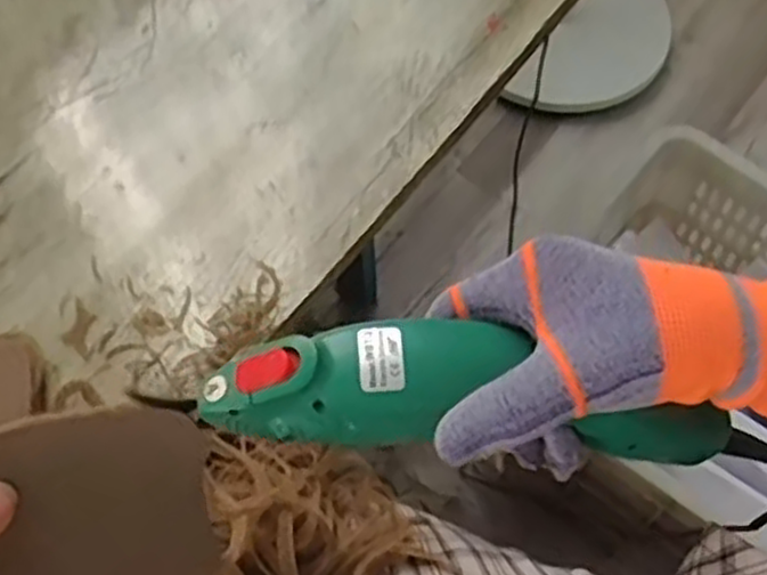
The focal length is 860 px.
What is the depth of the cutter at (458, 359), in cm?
33.0
